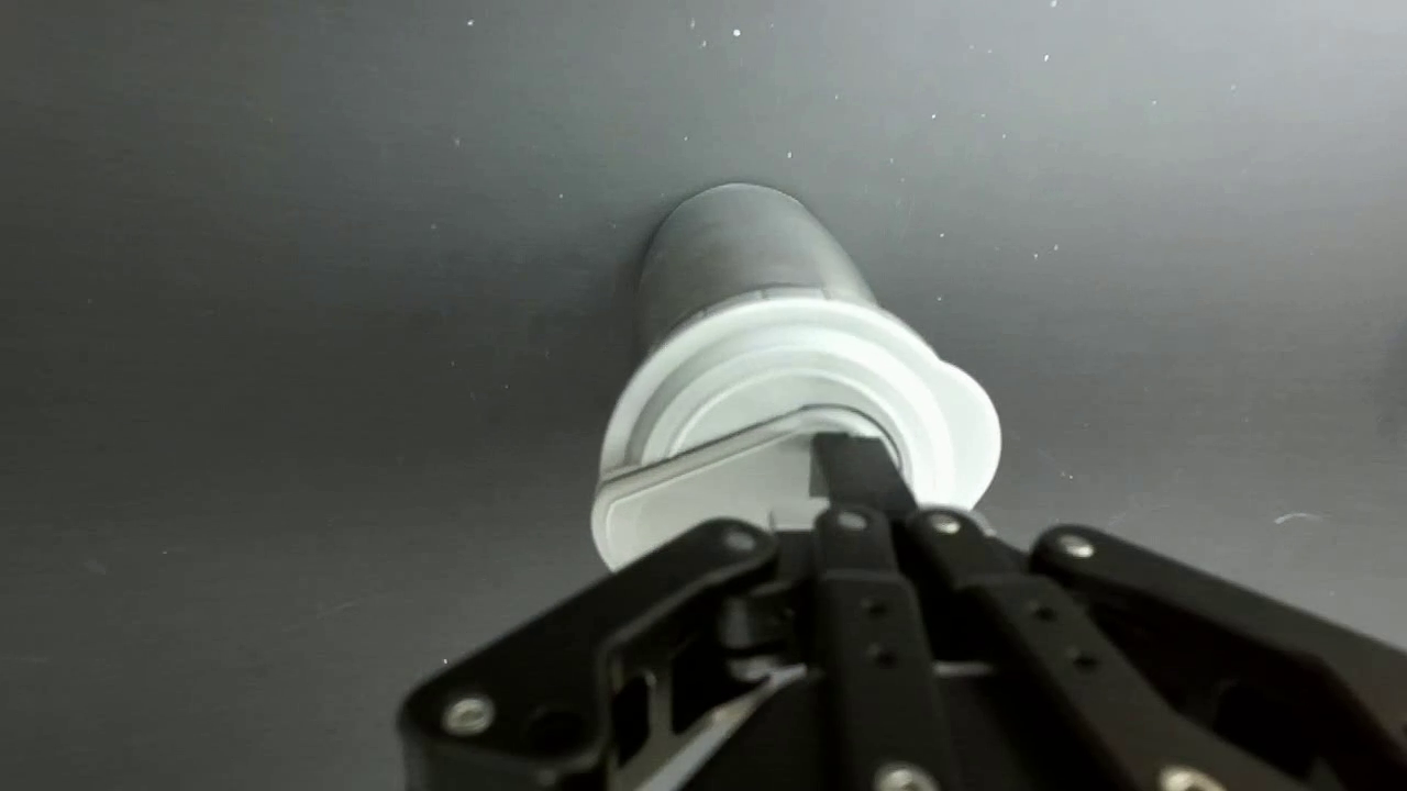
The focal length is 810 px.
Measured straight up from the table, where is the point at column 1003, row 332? 0 mm
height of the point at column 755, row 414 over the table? 238 mm
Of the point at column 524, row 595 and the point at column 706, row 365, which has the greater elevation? the point at column 706, row 365
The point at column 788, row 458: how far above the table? 242 mm
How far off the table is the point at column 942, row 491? 237 mm
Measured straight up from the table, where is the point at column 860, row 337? 234 mm
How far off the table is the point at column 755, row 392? 238 mm
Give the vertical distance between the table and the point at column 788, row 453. 242 mm
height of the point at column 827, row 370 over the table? 237 mm
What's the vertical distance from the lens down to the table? 403 mm
